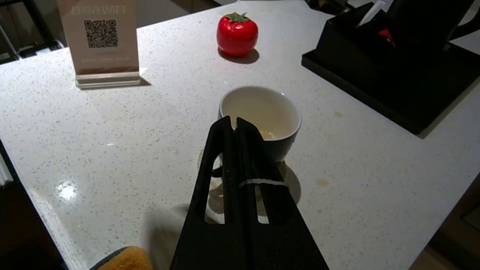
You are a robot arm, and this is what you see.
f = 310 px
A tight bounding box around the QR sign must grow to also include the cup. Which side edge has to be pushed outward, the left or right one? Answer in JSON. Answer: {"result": "right"}
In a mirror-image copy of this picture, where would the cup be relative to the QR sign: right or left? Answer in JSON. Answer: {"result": "left"}
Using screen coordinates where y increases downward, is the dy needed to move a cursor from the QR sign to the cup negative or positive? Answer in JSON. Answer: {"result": "positive"}
